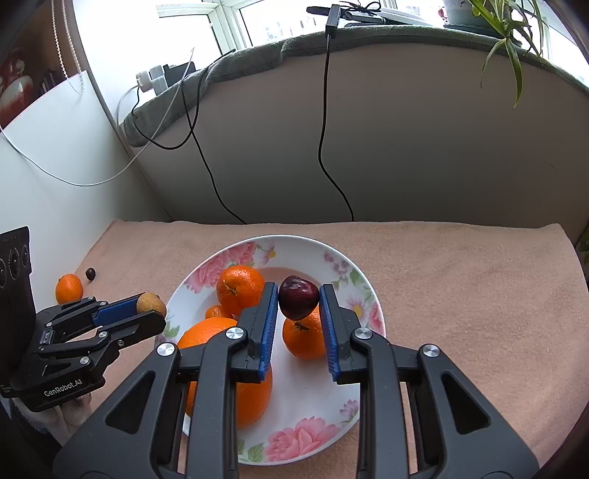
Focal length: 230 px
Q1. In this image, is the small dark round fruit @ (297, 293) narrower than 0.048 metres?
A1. Yes.

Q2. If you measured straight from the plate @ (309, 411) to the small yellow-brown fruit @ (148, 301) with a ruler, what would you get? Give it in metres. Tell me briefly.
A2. Close to 0.135 metres.

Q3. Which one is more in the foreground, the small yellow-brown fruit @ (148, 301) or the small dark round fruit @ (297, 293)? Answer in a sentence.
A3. The small dark round fruit is closest.

